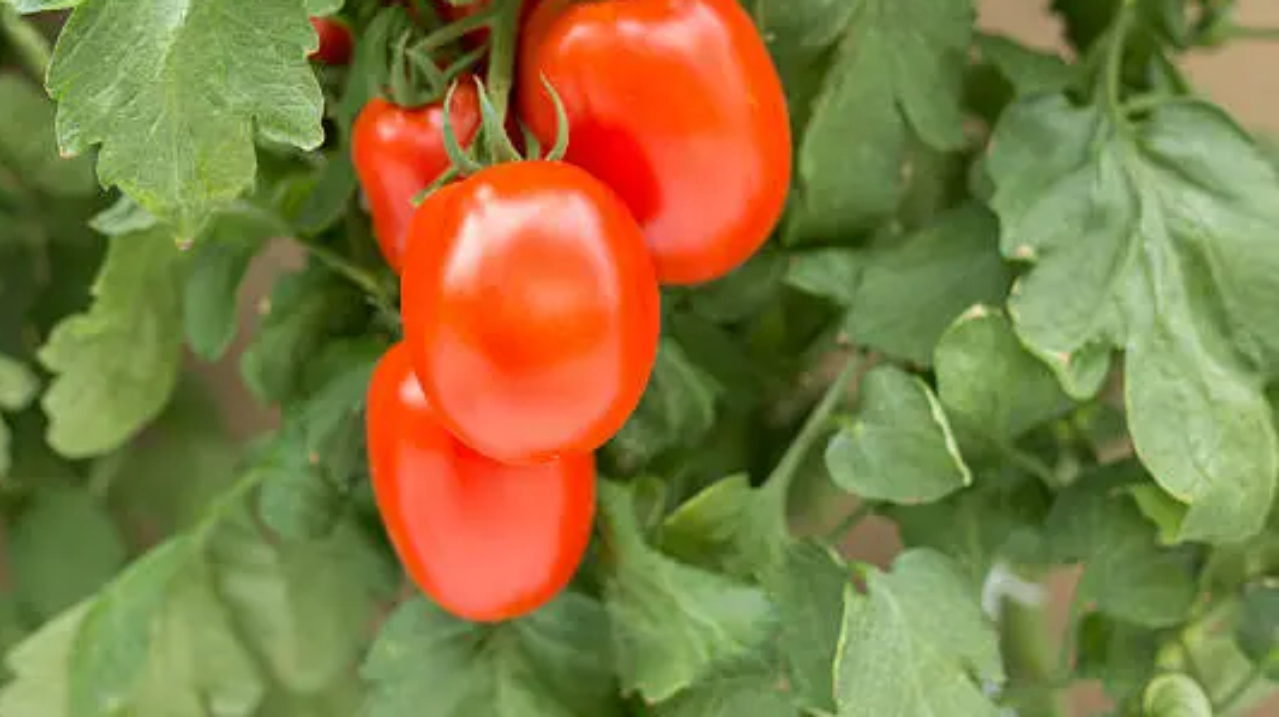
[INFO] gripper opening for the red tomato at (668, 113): 6 centimetres
